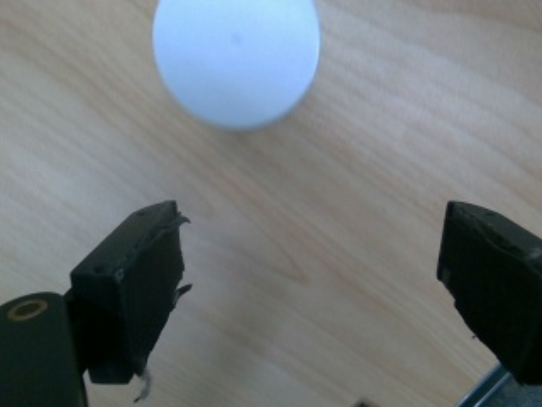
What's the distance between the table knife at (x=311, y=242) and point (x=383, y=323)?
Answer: The camera can't see the table knife from here.
point (x=537, y=180) further than 8.3 inches from cam
(Y/N)
Answer: N.
How far off is point (x=14, y=280) from whoever took this picture?
Answer: Approx. 6 inches.
Locate the round white cap with one point.
Answer: (x=236, y=55)
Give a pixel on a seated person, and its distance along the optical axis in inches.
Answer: I can't find the seated person in this picture.
